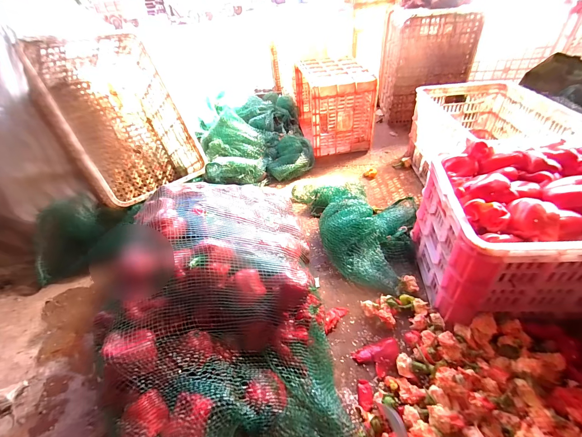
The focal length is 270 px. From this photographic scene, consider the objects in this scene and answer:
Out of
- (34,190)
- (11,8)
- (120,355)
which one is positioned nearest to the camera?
(120,355)

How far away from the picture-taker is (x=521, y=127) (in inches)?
40.20

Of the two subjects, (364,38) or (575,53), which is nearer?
(575,53)

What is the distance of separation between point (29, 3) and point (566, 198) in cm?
215.0

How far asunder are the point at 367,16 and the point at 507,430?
2.312 meters

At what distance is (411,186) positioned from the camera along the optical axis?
3.612ft

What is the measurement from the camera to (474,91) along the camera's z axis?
1.154 m

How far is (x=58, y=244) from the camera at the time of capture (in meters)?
0.880

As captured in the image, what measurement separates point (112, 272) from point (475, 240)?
2.531ft

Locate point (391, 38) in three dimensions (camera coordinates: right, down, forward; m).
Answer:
(0.557, -0.995, 1.489)

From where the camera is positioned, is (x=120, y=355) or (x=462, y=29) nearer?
(x=120, y=355)

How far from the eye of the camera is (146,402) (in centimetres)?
50.1

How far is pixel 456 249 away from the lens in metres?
0.529

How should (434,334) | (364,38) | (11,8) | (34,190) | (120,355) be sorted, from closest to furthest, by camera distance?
(120,355) → (434,334) → (34,190) → (11,8) → (364,38)

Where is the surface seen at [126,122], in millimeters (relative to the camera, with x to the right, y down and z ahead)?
(-739, -430, 1210)

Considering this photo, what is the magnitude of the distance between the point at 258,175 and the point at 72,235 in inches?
27.26

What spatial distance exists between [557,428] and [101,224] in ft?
4.062

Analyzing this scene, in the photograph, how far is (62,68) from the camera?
1031mm

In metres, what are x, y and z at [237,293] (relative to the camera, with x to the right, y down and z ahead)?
(-0.111, 0.155, 0.557)

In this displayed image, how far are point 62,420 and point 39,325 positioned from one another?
0.322 m

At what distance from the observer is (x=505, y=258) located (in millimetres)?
466

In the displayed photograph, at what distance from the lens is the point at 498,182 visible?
53.5cm

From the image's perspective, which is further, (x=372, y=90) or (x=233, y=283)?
(x=372, y=90)
